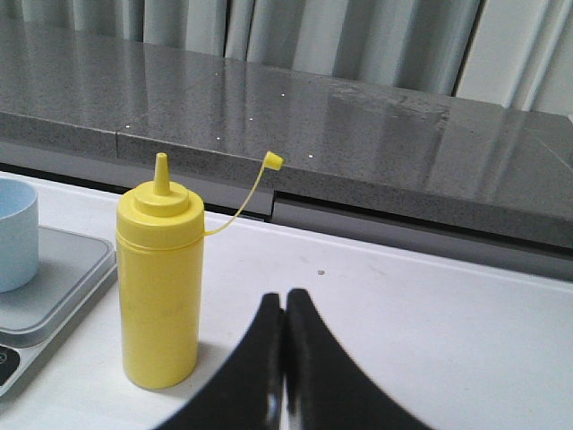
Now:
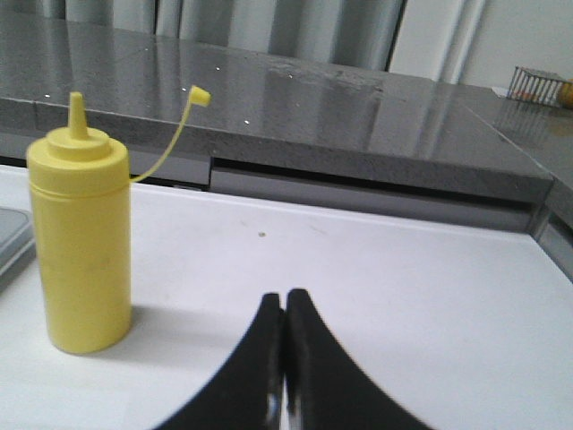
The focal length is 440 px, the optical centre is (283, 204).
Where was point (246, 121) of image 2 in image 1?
[310, 155]
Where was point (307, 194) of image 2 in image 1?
[367, 230]
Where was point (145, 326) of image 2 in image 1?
[209, 364]
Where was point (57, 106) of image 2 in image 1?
[136, 137]
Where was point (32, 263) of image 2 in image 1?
[110, 292]
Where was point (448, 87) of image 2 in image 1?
[520, 115]
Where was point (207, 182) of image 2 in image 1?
[269, 213]
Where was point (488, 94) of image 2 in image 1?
[563, 124]
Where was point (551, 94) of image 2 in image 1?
out of view
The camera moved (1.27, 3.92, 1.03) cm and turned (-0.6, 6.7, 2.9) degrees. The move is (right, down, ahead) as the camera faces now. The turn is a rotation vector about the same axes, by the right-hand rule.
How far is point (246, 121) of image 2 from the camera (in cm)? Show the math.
In image 1: (310, 155)
Lens distortion: small
Corrected for the turn = (310, 155) rotated by (0.6, -6.7, -2.9) degrees = (256, 150)
Disparity in y = 150 - 121 = 29 px
Pixels from centre = 150 - 204 = -54 px
Depth = (focal length × move down - pixels from centre × move ahead) / disparity = (440 × 3.92 - (-54) × 1.03) / 29 = (1724.8 - (-55.62)) / 29 = 1780.42 / 29 = 61.4 cm
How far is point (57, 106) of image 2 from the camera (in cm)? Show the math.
In image 1: (136, 137)
Lens distortion: small
Corrected for the turn = (136, 137) rotated by (0.6, -6.7, -2.9) degrees = (72, 138)
Disparity in y = 138 - 106 = 32 px
Pixels from centre = 138 - 204 = -66 px
Depth = (focal length × move down - pixels from centre × move ahead) / disparity = (440 × 3.92 - (-66) × 1.03) / 32 = (1724.8 - (-67.98)) / 32 = 1792.78 / 32 = 56.0 cm
